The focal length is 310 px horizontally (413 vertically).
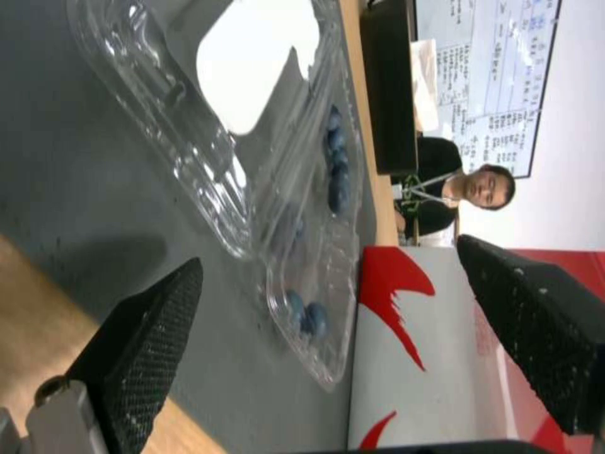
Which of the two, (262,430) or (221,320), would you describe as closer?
(221,320)

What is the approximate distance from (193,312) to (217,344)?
41mm

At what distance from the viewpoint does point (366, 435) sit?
333mm

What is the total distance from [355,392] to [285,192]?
23.3cm

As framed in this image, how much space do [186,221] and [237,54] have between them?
0.060m

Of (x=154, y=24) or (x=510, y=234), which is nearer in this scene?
(x=154, y=24)

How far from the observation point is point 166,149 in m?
0.122

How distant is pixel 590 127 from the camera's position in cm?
210.8

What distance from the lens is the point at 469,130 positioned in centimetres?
231.5

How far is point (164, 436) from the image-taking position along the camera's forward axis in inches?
4.52

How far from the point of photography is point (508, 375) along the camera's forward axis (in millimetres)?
298

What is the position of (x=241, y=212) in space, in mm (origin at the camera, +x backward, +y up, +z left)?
(-164, 7, 32)

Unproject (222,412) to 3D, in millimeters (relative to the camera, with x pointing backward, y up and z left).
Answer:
(-146, -65, 38)

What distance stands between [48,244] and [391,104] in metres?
0.532

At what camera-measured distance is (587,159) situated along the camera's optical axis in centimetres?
221.9

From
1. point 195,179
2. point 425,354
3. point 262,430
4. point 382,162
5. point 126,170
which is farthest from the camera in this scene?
point 382,162

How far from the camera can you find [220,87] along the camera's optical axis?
123mm

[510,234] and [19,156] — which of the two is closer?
[19,156]

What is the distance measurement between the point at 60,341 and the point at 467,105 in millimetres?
2575

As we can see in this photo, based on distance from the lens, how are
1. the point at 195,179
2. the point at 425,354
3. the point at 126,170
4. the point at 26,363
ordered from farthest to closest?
1. the point at 425,354
2. the point at 195,179
3. the point at 126,170
4. the point at 26,363

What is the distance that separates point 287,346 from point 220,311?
7.4 cm

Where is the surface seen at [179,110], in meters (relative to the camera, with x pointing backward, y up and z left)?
(-0.129, 0.038, 0.051)

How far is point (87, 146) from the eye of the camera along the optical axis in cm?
9.3
